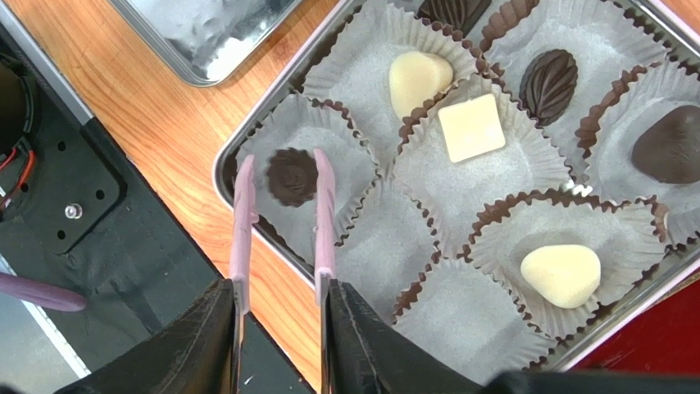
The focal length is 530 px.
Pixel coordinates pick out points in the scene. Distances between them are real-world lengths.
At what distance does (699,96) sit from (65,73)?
34.1cm

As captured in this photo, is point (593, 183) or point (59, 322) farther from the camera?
point (59, 322)

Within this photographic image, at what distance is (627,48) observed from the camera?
0.26 metres

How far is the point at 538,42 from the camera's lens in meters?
0.28

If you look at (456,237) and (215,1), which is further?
(215,1)

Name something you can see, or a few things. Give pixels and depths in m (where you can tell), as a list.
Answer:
- large dark teardrop (679, 143): 0.258 m
- round dark chocolate (293, 176)
- pink tweezers (243, 234)

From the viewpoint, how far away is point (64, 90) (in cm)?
32.1

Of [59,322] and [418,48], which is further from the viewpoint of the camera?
[59,322]

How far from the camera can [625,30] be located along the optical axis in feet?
0.84

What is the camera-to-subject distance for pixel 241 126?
0.860 feet

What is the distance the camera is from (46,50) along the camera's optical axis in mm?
323

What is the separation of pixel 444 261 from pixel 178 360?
199 mm

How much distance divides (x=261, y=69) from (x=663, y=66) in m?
0.19

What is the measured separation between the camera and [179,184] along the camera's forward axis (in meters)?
0.32

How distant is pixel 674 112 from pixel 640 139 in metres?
0.02

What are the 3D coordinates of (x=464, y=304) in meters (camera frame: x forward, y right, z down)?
(0.288, 0.060, 0.057)

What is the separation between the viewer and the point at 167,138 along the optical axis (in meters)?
0.32

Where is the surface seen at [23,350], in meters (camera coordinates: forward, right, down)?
(0.337, -0.229, 0.107)
